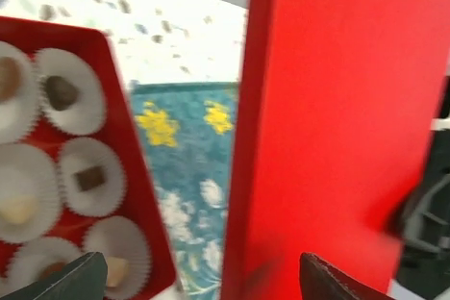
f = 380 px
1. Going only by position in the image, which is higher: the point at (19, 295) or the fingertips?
the fingertips
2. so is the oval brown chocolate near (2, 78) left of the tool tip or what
yes
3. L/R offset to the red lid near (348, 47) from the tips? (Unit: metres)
right by 0.061 meters
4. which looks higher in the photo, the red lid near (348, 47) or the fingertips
the red lid near (348, 47)
